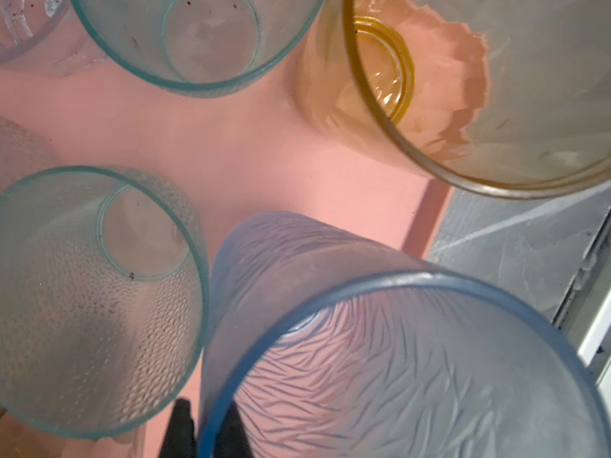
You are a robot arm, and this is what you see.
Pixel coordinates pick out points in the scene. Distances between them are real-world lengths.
Euclidean the spot at pixel (206, 174)–the spot at pixel (320, 178):
6.3 centimeters
depth to the spot at pixel (210, 436):
8.2 centimeters
depth at the spot at pixel (174, 394):
13.4 centimeters
